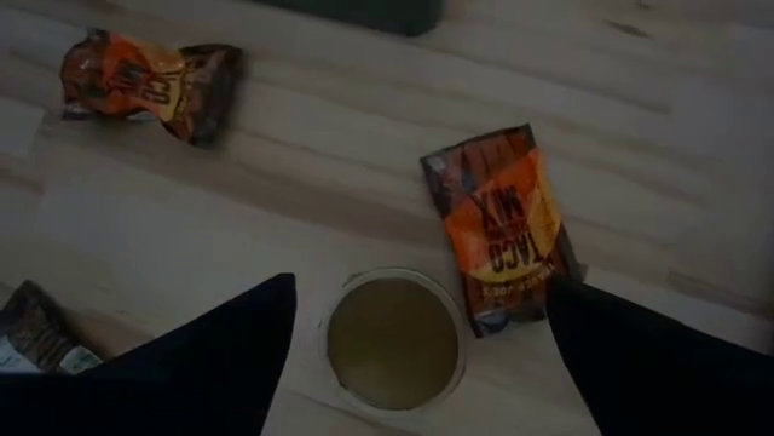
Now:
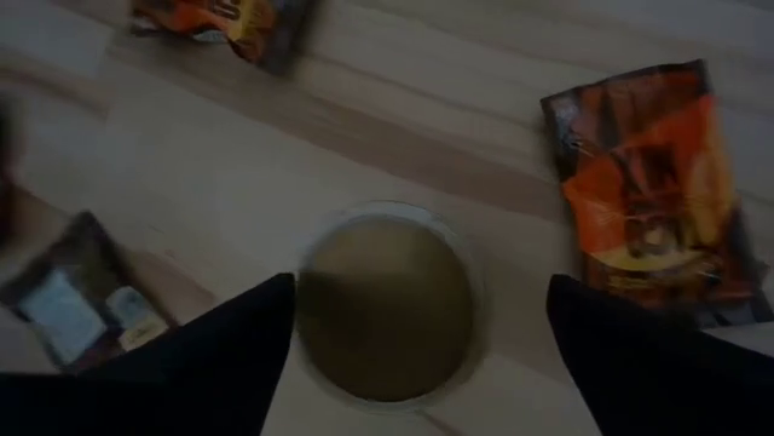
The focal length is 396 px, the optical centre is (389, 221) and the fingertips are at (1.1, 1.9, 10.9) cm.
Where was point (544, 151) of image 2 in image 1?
[427, 197]
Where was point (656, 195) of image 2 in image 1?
[506, 225]
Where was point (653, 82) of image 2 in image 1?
[497, 142]
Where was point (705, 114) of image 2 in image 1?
[535, 162]
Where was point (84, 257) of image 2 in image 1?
[30, 324]
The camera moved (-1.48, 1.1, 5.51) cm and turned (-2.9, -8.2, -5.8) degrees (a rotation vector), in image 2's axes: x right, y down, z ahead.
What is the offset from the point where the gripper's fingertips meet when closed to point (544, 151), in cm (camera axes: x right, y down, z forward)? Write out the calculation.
Same point in image 1: (427, 197)
Lens distortion: small
Corrected for the turn = (427, 197) rotated by (2.9, 8.2, 5.8) degrees = (489, 183)
Disparity in x = 489 - 544 = -55 px
Pixels from centre = 489 - 389 = 100 px
Depth = (focal length · move right - pixels from centre · move ahead) / disparity = (396 · (-1.48) - 100 · 5.51) / (-55) = (-586.08 - 551) / (-55) = -1137.08 / (-55) = 20.7 cm
Right of the camera = (x - centre x) · depth / focal length = (544 - 389) · 20.7 / 396 = 8.1 cm
Down from the camera = (y - centre y) · depth / focal length = (151 - 221) · 20.7 / 396 = -3.7 cm
From the fingertips = (right, down, depth) - fingertips = (8.1, -3.7, 20.7) - (1.1, 1.9, 10.9) = (7.0, -5.6, 9.8) cm
Would closing now pinch that exact spot? no
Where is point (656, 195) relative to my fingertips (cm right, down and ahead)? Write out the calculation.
Same point in image 1: (506, 225)
Lens distortion: small
Corrected for the turn = (506, 225) rotated by (2.9, 8.2, 5.8) degrees = (571, 220)
Disparity in x = 571 - 656 = -85 px
Pixels from centre = 571 - 389 = 182 px
Depth = (focal length · move right - pixels from centre · move ahead) / disparity = (396 · (-1.48) - 182 · 5.51) / (-85) = (-586.08 - 1002.82) / (-85) = -1588.9 / (-85) = 18.7 cm
Right of the camera = (x - centre x) · depth / focal length = (656 - 389) · 18.7 / 396 = 12.6 cm
Down from the camera = (y - centre y) · depth / focal length = (195 - 221) · 18.7 / 396 = -1.2 cm
From the fingertips = (right, down, depth) - fingertips = (12.6, -1.2, 18.7) - (1.1, 1.9, 10.9) = (11.5, -3.1, 7.8) cm
Would closing now pinch that exact spot? no
